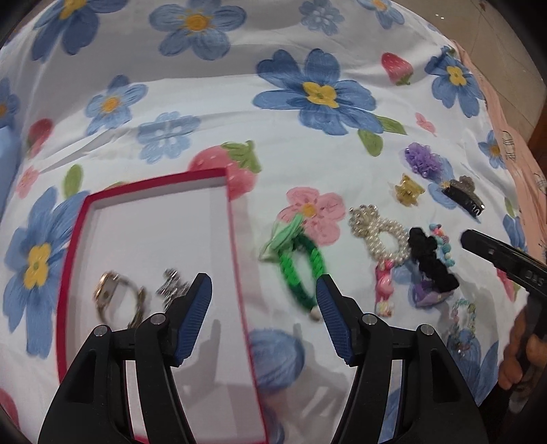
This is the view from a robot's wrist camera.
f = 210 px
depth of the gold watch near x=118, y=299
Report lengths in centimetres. Roughly 17.3 cm.
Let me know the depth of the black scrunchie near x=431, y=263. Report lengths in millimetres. Roughly 166 mm.
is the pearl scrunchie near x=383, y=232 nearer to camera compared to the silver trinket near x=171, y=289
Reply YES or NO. NO.
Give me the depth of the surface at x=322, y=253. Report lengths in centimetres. Roughly 20.6 cm.
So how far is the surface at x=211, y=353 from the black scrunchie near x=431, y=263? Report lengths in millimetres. Roughly 232 mm.
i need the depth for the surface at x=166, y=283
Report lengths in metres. Roughly 0.187 m.
